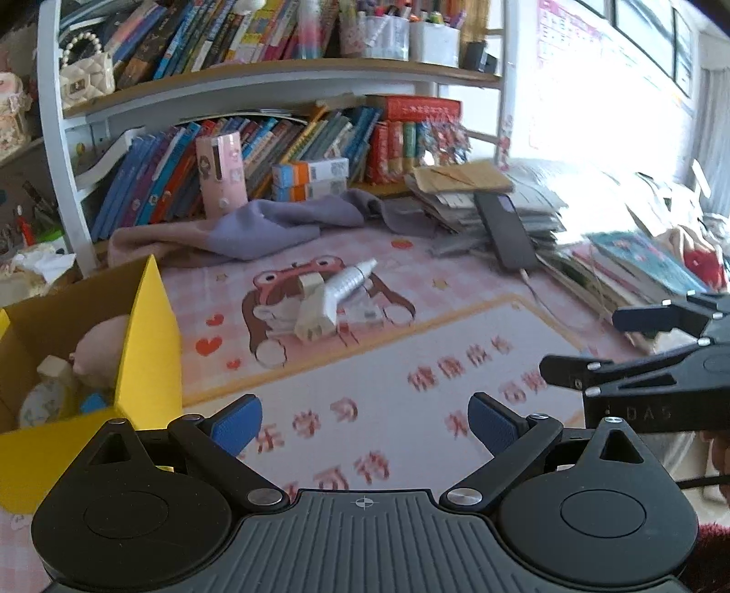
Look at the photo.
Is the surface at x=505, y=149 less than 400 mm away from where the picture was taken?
Nope

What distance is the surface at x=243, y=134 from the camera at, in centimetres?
55.9

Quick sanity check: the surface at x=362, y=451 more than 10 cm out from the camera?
Yep

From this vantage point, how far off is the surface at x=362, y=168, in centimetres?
71.5

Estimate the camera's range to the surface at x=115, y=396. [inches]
6.2

